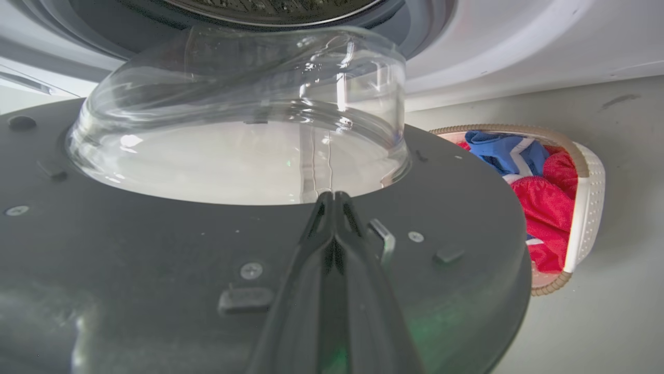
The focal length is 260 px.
Question: Give me the depth of point (55, 21). Give it in inches.
Answer: Around 7.1 inches.

Question: Estimate the depth separation of point (567, 110) relative to point (129, 46). Give it in inches.
Answer: Around 5.2 inches.

Question: What is the direct line distance between point (444, 106) and point (61, 50), in inches?
Answer: Around 23.0 inches.

Question: Is it the case that point (556, 258) is closer to the camera than point (61, 50)?
Answer: No.

